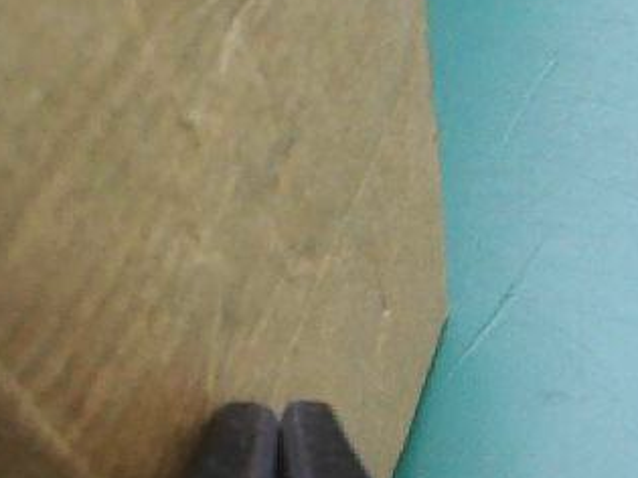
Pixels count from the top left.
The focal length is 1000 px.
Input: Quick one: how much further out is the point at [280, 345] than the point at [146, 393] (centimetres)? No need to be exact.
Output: approx. 3 centimeters
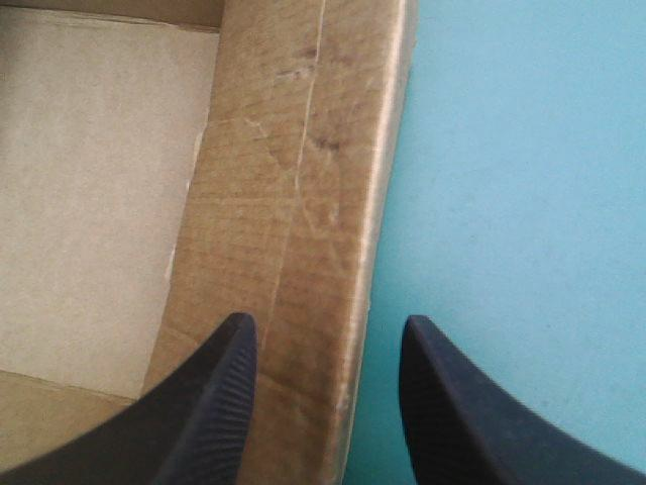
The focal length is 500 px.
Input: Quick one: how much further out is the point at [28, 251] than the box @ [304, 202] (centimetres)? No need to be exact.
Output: approx. 10 centimeters
